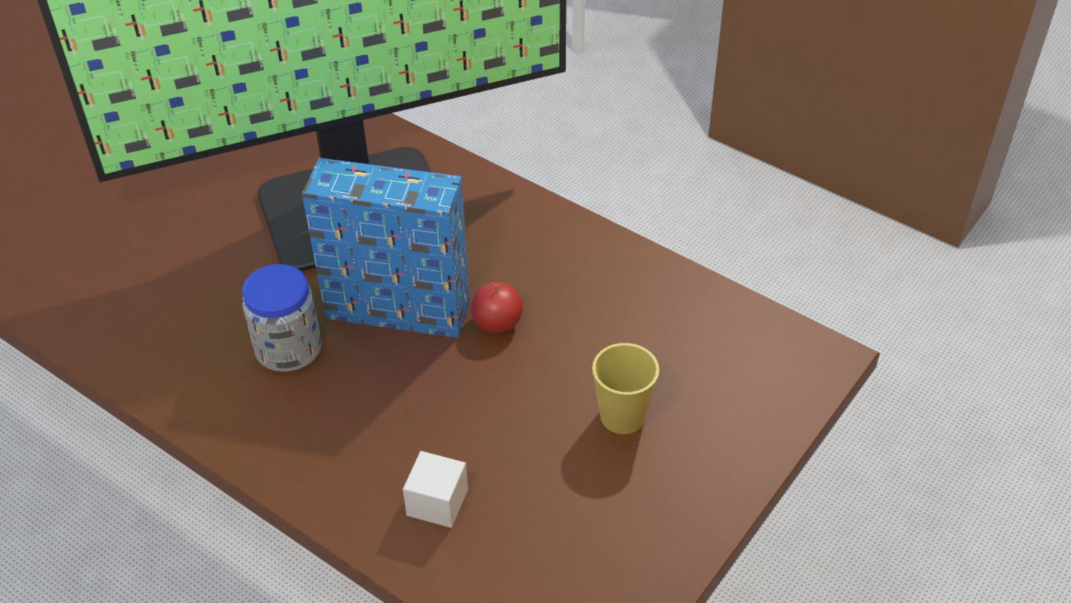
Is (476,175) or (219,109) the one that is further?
(476,175)

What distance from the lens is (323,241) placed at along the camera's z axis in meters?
1.47

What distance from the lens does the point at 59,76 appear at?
1.88m

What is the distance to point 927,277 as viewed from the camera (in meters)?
2.57

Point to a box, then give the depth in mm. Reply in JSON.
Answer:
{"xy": [389, 246], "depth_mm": 1450}

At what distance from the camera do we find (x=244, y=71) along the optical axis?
1.48 meters

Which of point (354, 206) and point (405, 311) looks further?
point (405, 311)

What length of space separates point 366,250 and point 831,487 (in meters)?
1.10

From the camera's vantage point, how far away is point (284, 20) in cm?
145.3

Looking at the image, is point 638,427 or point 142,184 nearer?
point 638,427

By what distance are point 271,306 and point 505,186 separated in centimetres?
40.4

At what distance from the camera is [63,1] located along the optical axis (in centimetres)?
134.6

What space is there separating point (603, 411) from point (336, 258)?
343 millimetres

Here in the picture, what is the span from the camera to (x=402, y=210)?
4.609 feet

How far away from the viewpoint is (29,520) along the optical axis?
221.4 centimetres

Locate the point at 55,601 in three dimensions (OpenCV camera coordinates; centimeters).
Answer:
(-76.2, 47.7, 211.1)

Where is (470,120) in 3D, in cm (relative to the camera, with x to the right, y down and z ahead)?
(-14.2, -39.4, 289.6)

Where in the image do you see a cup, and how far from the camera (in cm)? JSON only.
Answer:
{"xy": [624, 376], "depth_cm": 145.5}

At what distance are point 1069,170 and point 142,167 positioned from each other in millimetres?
1999
